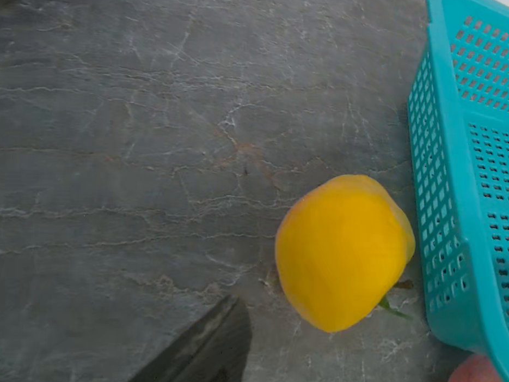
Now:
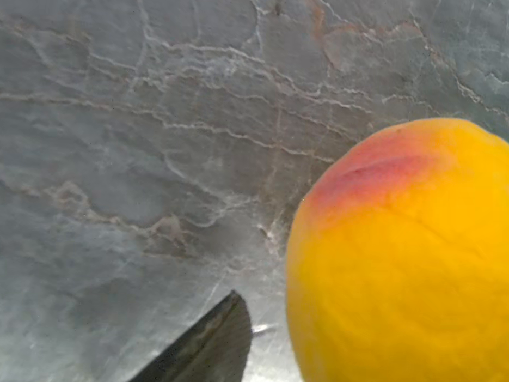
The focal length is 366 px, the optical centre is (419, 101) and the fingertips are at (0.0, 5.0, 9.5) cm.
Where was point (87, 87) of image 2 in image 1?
[166, 229]
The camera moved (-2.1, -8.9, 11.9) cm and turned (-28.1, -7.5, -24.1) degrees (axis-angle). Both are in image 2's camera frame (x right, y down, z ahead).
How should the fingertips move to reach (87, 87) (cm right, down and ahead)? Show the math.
In image 1: (166, 229)
Lens distortion: small
Without the rotation = (166, 229) rotated by (28.1, 7.5, 24.1) degrees = (235, -51)
Shift in x = 235 - 87 = 148 px
Pixels from centre = 235 - 419 = -184 px
Depth = (focal length * move right - pixels from centre * move ahead) / shift = (366 * (-2.1) - (-184) * 11.9) / 148 = (-768.6 - (-2189.6)) / 148 = 1421 / 148 = 9.6 cm
Right of the camera = (x - centre x) * depth / focal length = (87 - 419) * 9.6 / 366 = -8.7 cm
Down from the camera = (y - centre y) * depth / focal length = (87 - 101) * 9.6 / 366 = -0.4 cm
From the fingertips = (right, down, depth) - fingertips = (-8.7, -0.4, 9.6) - (0.0, 5.0, 9.5) = (-8.7, -5.4, 0.1) cm
Between the fingers? no
